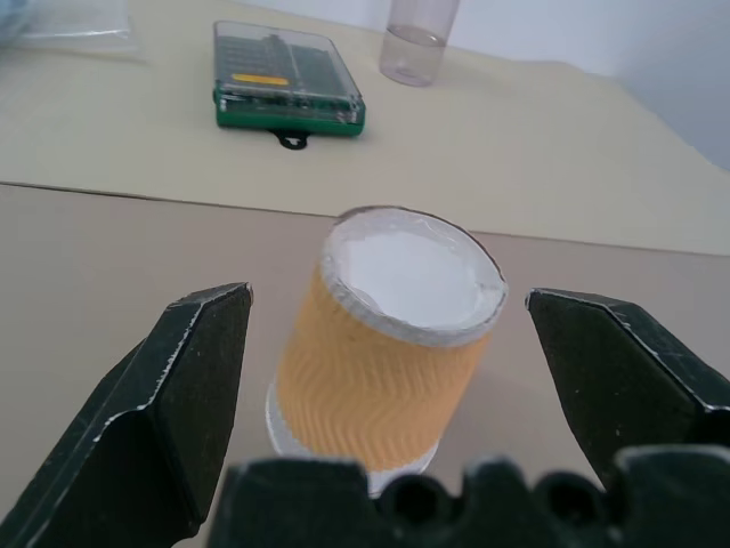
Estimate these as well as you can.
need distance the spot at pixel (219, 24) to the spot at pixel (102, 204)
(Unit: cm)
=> 25.6 cm
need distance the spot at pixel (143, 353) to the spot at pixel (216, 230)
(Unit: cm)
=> 17.7 cm
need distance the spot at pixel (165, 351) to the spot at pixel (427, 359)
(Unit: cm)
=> 7.3 cm
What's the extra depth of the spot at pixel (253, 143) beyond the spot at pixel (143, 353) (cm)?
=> 24.3 cm
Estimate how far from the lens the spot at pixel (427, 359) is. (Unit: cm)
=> 12.0 cm
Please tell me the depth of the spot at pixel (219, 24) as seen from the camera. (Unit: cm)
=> 40.1 cm
